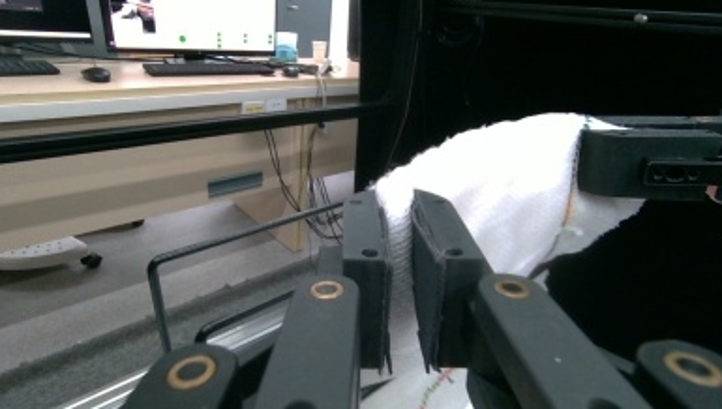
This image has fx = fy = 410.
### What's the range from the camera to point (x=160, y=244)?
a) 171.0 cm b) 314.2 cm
a

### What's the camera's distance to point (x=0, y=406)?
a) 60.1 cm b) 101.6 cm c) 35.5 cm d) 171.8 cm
b

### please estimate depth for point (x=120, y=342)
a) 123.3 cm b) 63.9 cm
a

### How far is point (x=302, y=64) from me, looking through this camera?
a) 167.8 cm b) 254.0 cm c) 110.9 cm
a

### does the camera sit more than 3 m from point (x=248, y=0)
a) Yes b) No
b

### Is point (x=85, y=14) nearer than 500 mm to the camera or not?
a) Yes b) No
b

